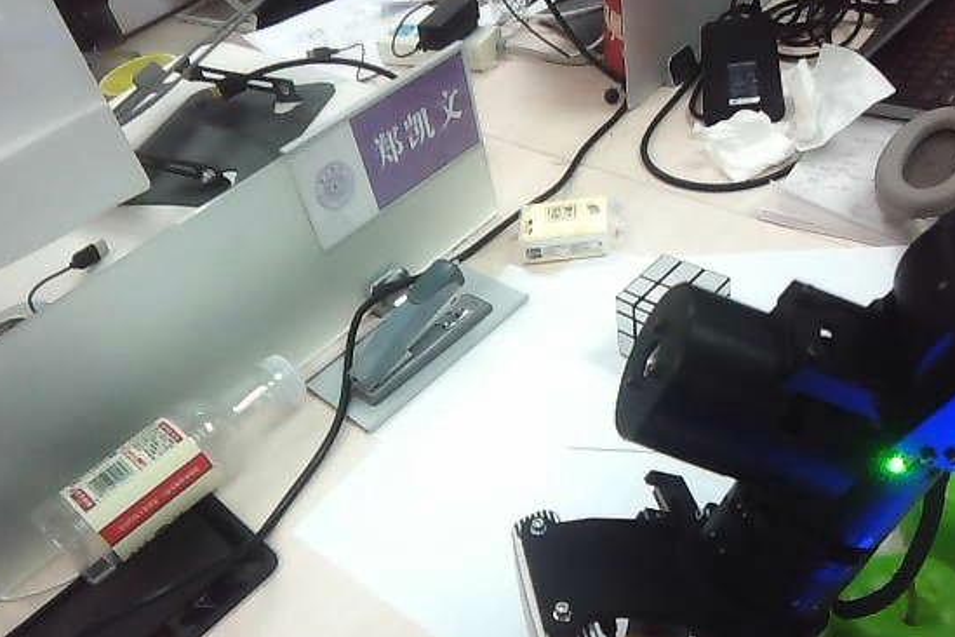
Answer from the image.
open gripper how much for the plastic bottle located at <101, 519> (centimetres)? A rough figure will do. About 6 centimeters across.
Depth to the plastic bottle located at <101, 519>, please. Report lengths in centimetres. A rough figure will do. About 52 centimeters from the camera.
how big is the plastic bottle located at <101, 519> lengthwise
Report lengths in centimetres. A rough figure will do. That's around 20 centimeters.
